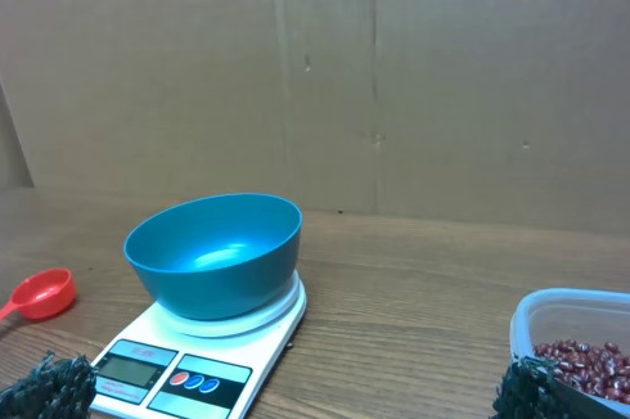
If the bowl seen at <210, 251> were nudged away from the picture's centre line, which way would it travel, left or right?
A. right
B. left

B

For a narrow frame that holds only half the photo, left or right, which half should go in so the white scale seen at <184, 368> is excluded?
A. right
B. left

A

